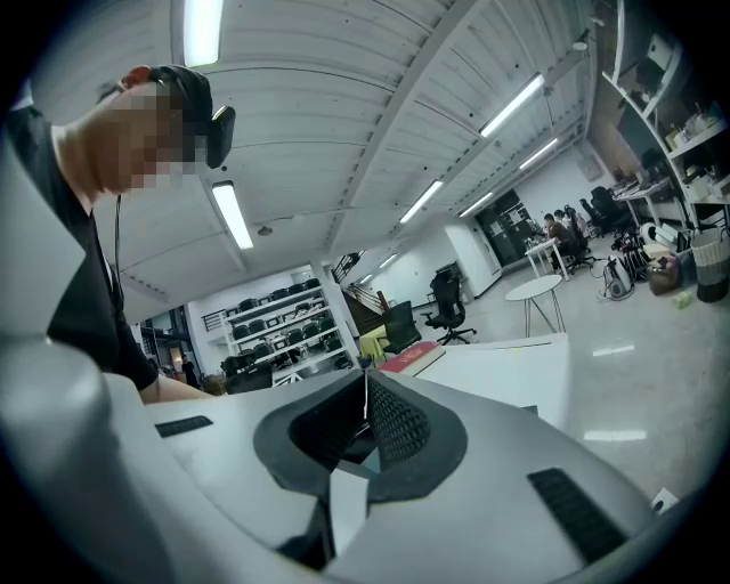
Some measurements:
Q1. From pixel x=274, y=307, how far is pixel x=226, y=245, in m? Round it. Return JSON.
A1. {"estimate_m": 1.4}

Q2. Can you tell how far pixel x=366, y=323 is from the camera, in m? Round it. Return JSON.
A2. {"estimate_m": 5.2}

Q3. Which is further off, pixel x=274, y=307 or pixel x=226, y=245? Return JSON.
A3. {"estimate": "pixel x=274, y=307"}

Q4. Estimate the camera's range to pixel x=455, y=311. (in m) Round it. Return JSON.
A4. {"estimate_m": 2.4}

